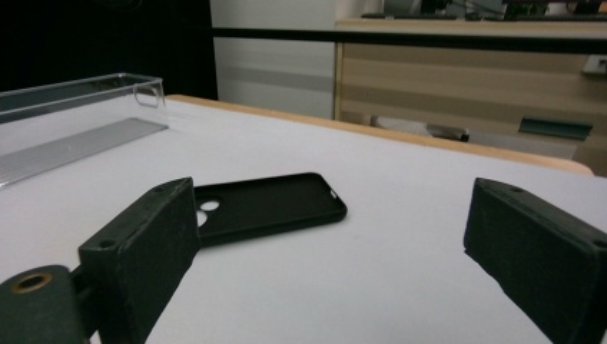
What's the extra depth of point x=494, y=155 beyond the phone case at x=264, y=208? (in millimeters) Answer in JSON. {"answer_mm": 145}
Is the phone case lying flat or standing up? Lying flat
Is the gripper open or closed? The gripper is open.
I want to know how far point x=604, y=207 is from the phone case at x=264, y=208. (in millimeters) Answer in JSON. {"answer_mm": 309}
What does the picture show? A black phone case lies on a white tabletop between two dark gripper fingers, with a clear plastic container to the left.
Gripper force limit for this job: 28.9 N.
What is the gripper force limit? 28.9 N
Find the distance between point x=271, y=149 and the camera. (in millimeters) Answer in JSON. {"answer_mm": 406}
